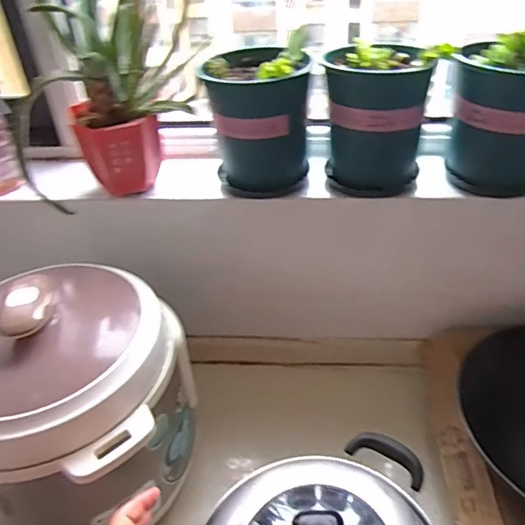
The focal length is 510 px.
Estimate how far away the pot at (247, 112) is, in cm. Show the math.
Opposite edges: (254, 47), (254, 197)
True size ≈ 22.4 cm
Apparent size = 197 − 47 = 150 px
Distance from the camera = focal length × true size / apparent size = 510 × 22.4 / 150 = 76.2 cm
